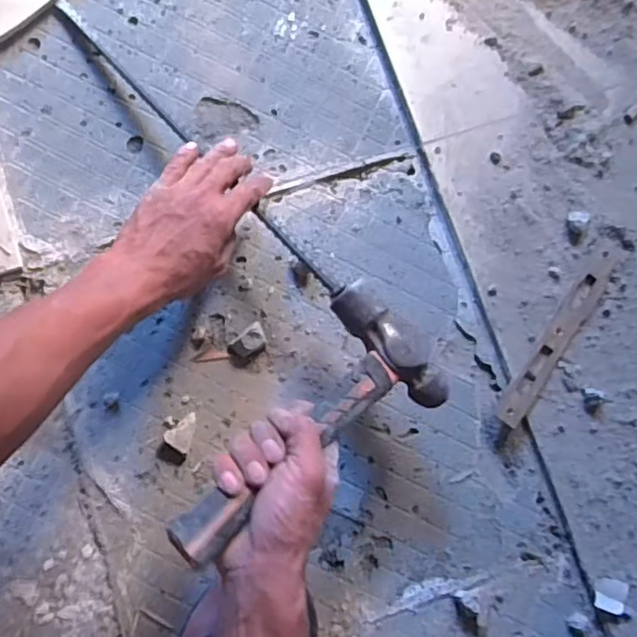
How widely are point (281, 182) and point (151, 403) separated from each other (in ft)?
0.793

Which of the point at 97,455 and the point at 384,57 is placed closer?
the point at 97,455

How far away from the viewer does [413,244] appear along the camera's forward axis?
61.4 centimetres

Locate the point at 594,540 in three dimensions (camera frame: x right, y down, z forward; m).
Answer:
(0.237, 0.197, 0.590)

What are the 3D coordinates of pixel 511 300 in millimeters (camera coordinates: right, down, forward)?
(174, -16, 612)

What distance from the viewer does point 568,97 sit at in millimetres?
643

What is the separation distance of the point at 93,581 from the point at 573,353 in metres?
0.478

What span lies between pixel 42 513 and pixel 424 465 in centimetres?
34.4

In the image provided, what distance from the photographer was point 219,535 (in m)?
0.407

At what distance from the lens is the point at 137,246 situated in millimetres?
458

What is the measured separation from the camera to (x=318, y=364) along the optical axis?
58.1 centimetres

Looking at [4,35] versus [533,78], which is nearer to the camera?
[4,35]

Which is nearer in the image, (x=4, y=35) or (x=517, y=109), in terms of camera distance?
(x=4, y=35)

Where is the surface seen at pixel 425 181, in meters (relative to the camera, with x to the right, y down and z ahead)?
(0.098, -0.132, 0.621)

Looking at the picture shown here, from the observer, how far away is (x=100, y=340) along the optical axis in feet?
1.289

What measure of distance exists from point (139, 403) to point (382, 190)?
1.005 ft

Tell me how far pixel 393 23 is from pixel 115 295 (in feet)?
1.337

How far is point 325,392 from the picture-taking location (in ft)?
1.873

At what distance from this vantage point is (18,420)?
12.63 inches

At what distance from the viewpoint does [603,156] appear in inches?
25.45

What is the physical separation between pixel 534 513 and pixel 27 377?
0.465 meters
